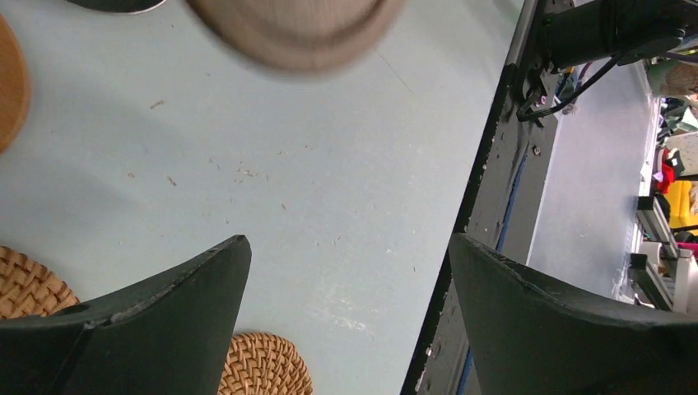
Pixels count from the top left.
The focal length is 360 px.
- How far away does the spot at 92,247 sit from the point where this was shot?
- From the lens, the spot at 92,247 is about 15 cm away.
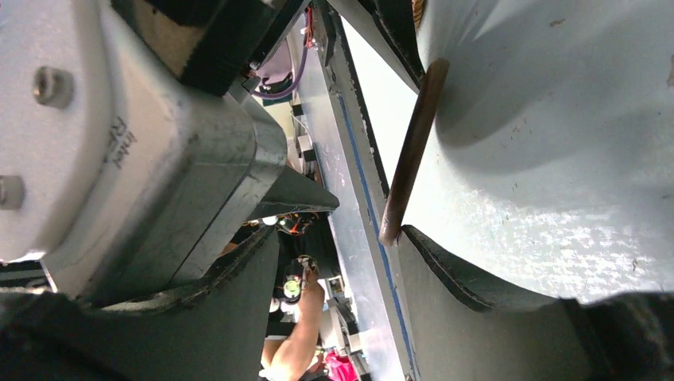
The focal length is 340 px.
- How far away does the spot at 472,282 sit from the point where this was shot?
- From the lens, the spot at 472,282 is about 8 cm away.
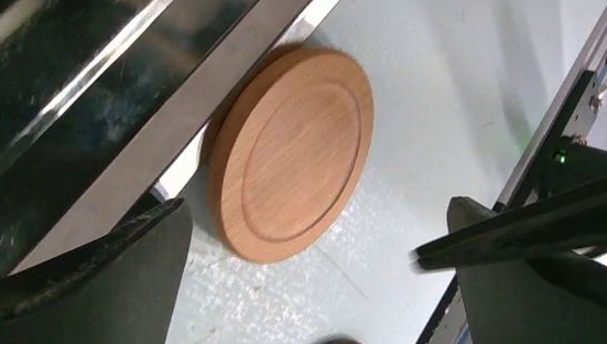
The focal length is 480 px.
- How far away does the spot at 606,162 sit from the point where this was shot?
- From the lens, the spot at 606,162 is about 39 cm away.
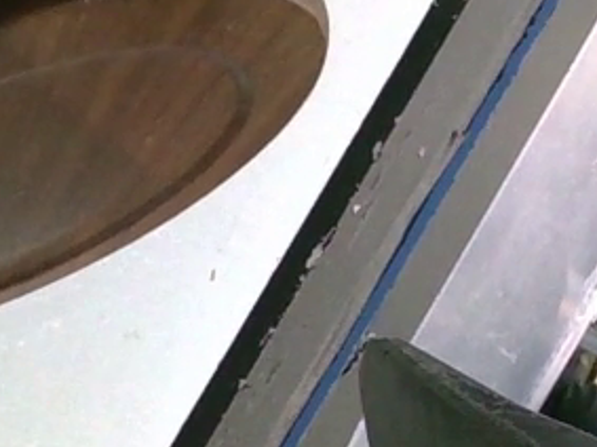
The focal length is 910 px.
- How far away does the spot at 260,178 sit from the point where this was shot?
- From the lens, the spot at 260,178 is about 23 cm away.
